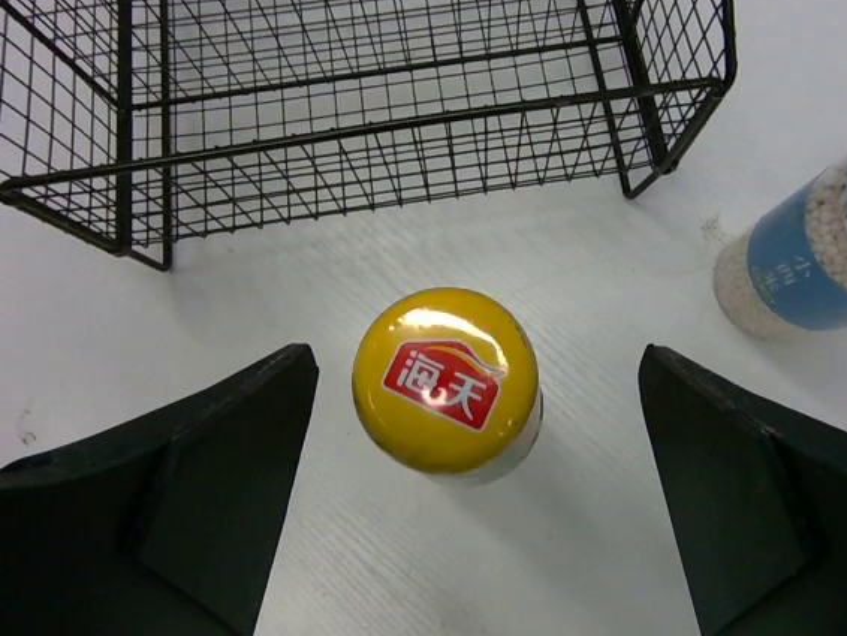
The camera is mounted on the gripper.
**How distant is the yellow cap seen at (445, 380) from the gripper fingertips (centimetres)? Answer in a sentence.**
The gap between the jaw tips and the yellow cap seen at (445, 380) is about 5.0 cm.

